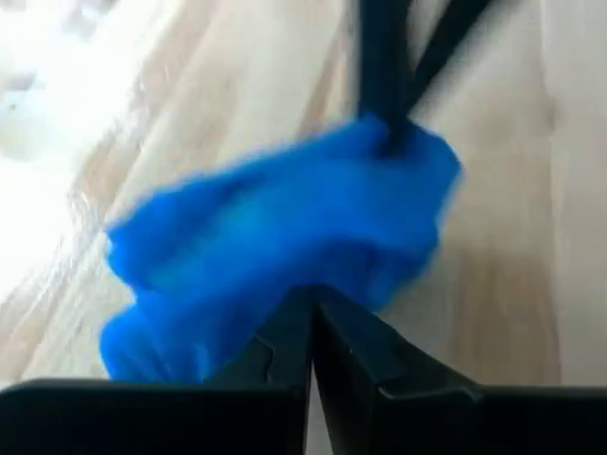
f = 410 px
Q1. Estimate how far from the lens pixel column 314, row 154 is. Use centimetres.
A1. 10.8 centimeters

Q2. If I drew a straight line from pixel column 296, row 331 to pixel column 524, row 44, how long would it be? Use centimetres.
A2. 18.8 centimeters

Q3. Does pixel column 477, row 274 or pixel column 349, row 240 sit farther from the camera?
A3. pixel column 477, row 274

Q4. Now find how far pixel column 349, row 240 is from pixel column 591, row 95. Use centimetres.
A4. 13.7 centimeters

Q5. Tell me the distance between the camera and pixel column 296, row 331. Use centimetres.
A5. 7.5 centimeters

Q6. Next, the distance between pixel column 477, row 274 and pixel column 314, row 154. Use centimetres.
A6. 7.5 centimeters

Q7. how far away is pixel column 591, row 95 from the camera in this shot
Use centimetres.
A7. 17.5 centimeters

